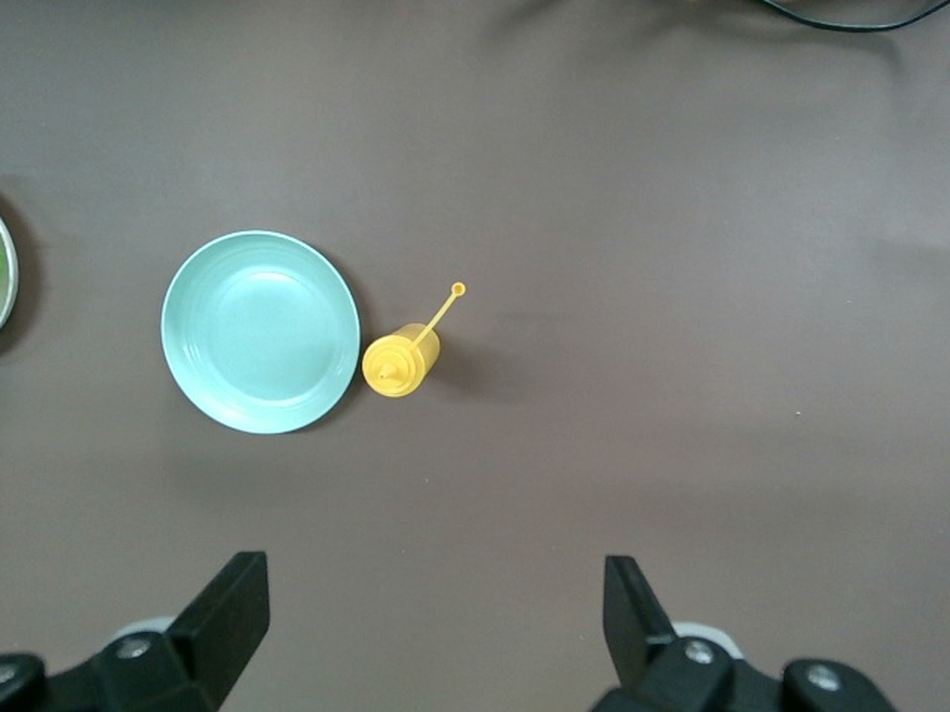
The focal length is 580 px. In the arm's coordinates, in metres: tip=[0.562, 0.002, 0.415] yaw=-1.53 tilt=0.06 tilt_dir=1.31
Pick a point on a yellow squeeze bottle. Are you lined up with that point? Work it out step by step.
Yellow squeeze bottle: at (397, 359)
Going straight down, the gripper lands at: (486, 376)
Offset right in the picture ≈ -0.061 m
Offset up in the picture ≈ 0.034 m
Picture right, in the arm's axes = (cos(yaw), sin(yaw)) = (cos(-1.53), sin(-1.53)) = (0.041, -0.999)
Picture up, in the arm's axes = (-sin(yaw), cos(yaw)) = (0.999, 0.041)
Move = offset right · picture right + offset up · picture up = -0.061 · (0.041, -0.999) + 0.034 · (0.999, 0.041) = (0.031, 0.062) m
Goal = tip + move = (0.562, 0.002) + (0.031, 0.062) = (0.593, 0.064) m
Distance to move = √(0.031² + 0.062²) = 0.069 m
Lined up (within 0.02 m)? 0.069 ≥ 0.02, so no
